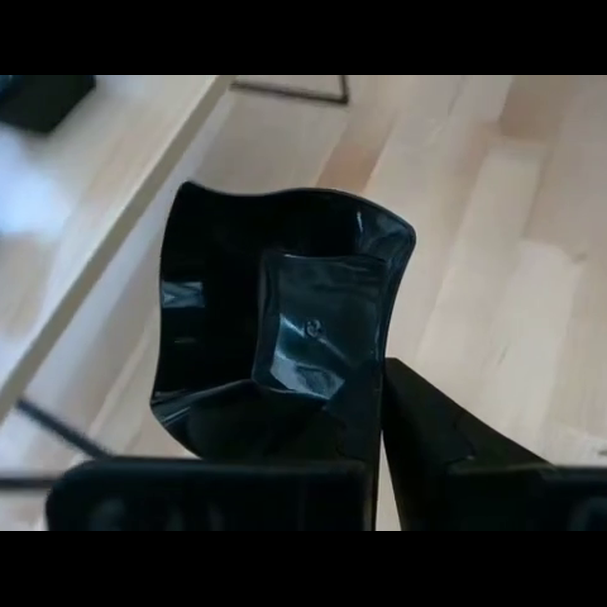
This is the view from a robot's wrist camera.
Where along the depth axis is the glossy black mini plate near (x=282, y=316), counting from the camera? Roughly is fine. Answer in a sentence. From the viewpoint of this photo, the glossy black mini plate near (x=282, y=316) is 13 cm away.
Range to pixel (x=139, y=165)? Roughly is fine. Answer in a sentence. The camera is separated from pixel (x=139, y=165) by 24 cm.
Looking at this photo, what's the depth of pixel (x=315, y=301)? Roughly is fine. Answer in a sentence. Measured from the camera, pixel (x=315, y=301) is 13 cm away.
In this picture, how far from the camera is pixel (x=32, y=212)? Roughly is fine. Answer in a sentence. Relative to the camera, pixel (x=32, y=212) sits at a depth of 24 cm.
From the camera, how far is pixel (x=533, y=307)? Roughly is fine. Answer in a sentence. Pixel (x=533, y=307) is at a depth of 29 cm.
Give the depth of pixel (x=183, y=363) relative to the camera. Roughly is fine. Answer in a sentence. From where the picture was taken, pixel (x=183, y=363) is about 14 cm away.
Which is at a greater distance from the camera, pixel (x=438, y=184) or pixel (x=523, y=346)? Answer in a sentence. Out of pixel (x=438, y=184) and pixel (x=523, y=346), the one further from the camera is pixel (x=438, y=184).
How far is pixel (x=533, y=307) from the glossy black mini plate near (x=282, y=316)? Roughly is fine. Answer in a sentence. The direct distance between pixel (x=533, y=307) and the glossy black mini plate near (x=282, y=316) works out to 24 cm.
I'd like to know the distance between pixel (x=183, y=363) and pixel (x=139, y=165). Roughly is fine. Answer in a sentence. distance from pixel (x=183, y=363) to pixel (x=139, y=165) is roughly 15 cm
